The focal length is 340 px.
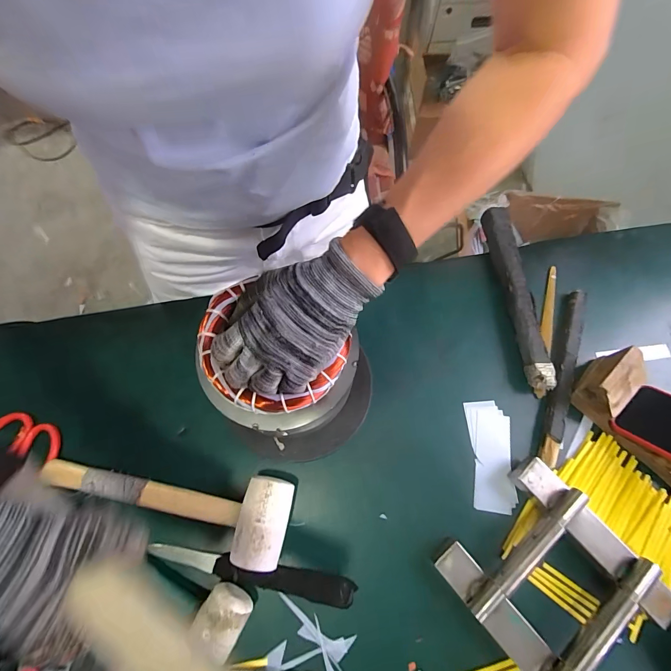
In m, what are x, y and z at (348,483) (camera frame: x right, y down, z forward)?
(0.017, 0.189, 0.439)

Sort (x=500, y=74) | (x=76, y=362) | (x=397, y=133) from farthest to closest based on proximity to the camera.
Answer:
(x=397, y=133), (x=76, y=362), (x=500, y=74)

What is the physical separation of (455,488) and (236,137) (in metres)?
0.451

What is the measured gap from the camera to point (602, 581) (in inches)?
15.48

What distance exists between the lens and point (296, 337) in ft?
0.894

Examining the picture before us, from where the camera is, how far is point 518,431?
0.459 meters

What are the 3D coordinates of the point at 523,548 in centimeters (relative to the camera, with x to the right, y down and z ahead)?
(20.4, 23.2, 37.5)

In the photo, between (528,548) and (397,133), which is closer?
(528,548)

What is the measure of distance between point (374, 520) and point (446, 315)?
298mm

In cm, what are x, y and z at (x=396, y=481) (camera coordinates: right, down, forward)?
(7.7, 18.6, 43.9)

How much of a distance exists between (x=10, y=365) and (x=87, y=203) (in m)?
1.169

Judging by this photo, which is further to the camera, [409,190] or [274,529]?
[274,529]

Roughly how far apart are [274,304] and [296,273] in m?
0.033

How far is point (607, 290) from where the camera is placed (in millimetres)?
541

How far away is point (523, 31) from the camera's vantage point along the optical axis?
224 millimetres

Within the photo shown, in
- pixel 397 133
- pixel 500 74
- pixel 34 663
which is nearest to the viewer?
pixel 500 74

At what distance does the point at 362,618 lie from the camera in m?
0.386

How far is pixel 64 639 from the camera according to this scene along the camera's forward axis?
0.672 ft

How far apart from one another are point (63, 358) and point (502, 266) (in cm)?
65.4

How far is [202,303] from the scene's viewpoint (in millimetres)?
529

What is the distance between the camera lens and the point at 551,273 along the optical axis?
539 millimetres

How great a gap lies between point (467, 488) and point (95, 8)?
20.35 inches
